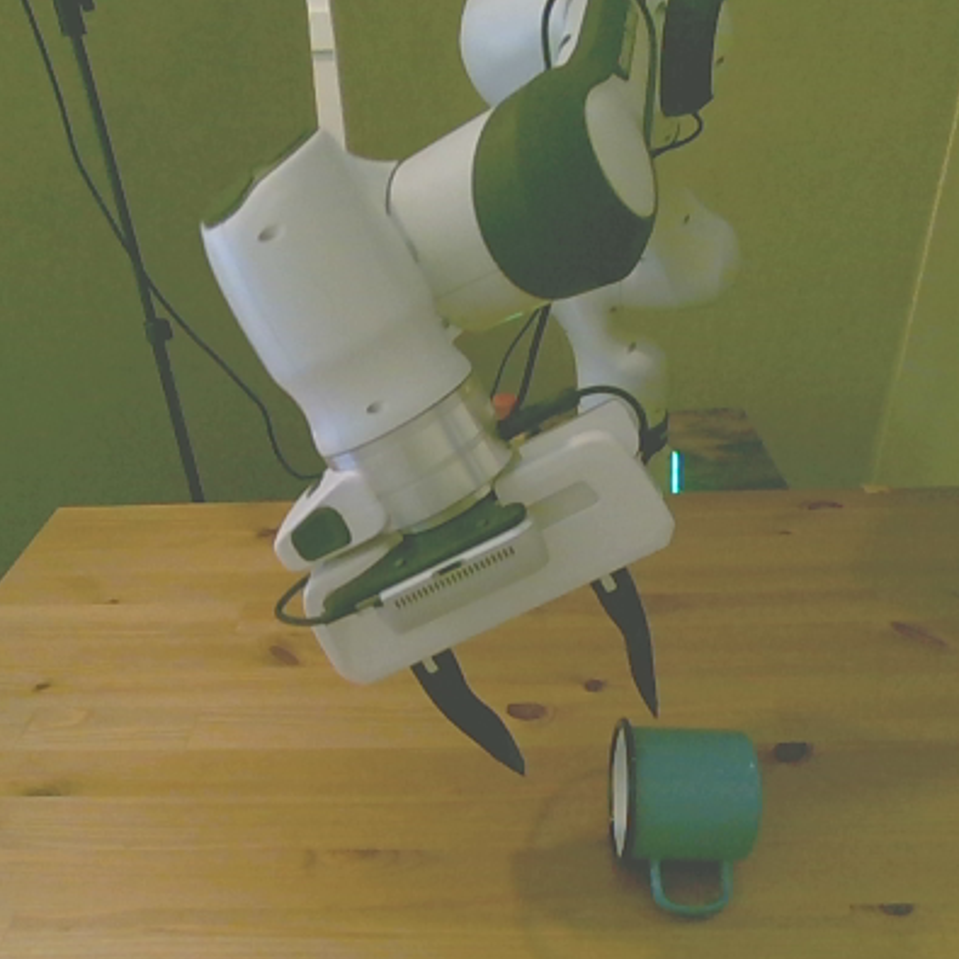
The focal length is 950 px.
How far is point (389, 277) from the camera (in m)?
0.423
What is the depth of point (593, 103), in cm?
42.3
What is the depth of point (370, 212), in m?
0.422
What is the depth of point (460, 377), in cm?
45.0
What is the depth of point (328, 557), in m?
0.478
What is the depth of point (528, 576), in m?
0.493
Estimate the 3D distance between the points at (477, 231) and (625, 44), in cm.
14.6
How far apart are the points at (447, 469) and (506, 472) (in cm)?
3.8
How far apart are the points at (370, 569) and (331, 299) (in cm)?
14.3
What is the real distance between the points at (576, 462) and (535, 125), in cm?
15.3
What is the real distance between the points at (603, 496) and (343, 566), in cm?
13.7
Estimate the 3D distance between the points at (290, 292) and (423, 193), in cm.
9.3
